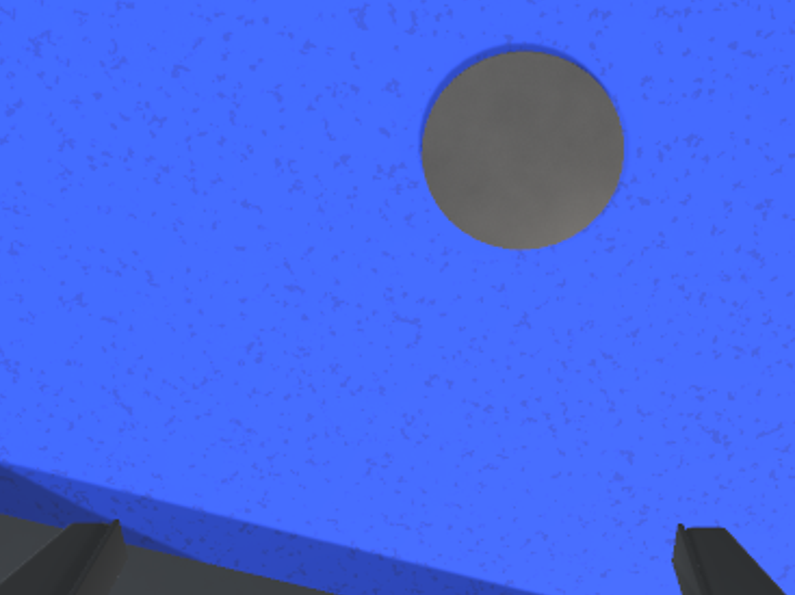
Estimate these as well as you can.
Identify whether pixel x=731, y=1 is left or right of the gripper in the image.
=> right
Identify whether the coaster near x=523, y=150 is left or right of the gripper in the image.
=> right
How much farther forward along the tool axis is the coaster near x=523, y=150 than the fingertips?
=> 24.7 cm
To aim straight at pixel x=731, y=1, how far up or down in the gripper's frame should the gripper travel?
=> up by 5.2 cm
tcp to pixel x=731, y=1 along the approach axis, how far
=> 25.1 cm
